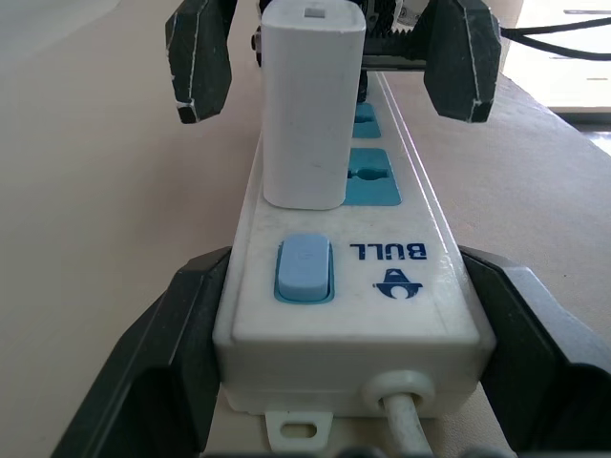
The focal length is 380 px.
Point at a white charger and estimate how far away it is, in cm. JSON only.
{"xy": [310, 106], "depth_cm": 8.7}
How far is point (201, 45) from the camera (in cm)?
9.1
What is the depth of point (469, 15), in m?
0.086
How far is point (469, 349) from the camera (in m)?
0.072
